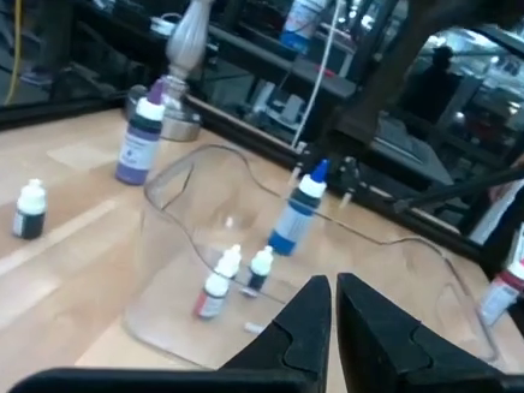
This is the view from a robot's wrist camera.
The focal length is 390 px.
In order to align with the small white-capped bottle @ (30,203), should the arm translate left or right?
left
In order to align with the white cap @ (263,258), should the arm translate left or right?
left
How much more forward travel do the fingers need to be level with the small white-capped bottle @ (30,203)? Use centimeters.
19.0
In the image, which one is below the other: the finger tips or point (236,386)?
point (236,386)
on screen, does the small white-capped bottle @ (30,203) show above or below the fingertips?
above
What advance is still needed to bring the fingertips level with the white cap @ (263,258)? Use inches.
8.9
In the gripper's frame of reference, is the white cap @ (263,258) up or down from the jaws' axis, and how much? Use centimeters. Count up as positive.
-9.9
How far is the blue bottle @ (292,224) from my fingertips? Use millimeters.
341
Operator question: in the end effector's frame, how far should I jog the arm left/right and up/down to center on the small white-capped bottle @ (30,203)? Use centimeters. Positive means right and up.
[-21.3, -3.5]
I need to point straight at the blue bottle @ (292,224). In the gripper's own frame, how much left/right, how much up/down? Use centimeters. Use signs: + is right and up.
[-0.8, -10.2]
